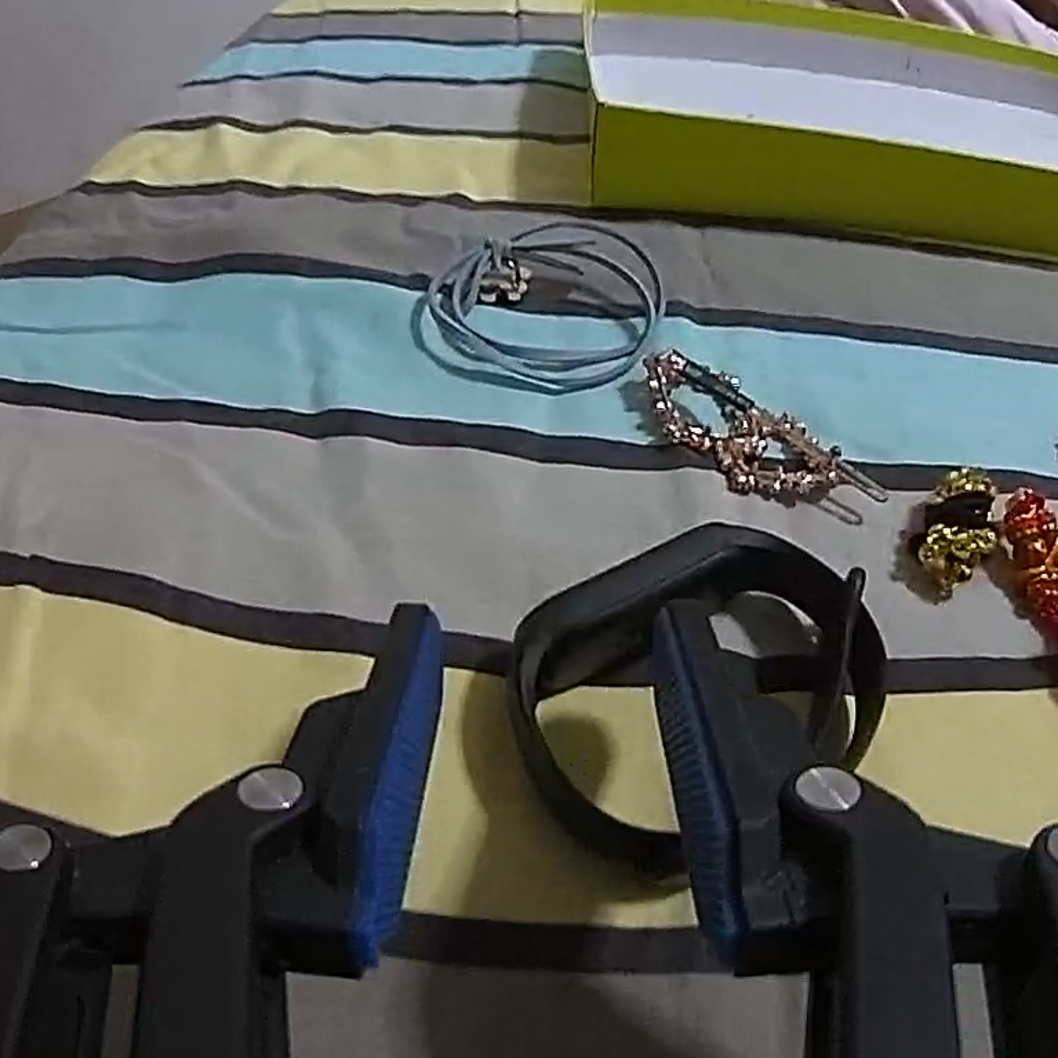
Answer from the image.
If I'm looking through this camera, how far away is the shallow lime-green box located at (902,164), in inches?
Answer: 9.3 inches
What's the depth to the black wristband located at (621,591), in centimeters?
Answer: 13.9 centimeters
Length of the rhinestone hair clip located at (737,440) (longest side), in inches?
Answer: 2.0 inches
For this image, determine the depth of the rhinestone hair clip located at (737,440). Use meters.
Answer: 0.183 meters
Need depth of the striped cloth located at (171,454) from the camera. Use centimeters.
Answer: 17.5 centimeters
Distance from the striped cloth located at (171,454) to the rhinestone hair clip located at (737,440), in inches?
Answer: 4.9 inches
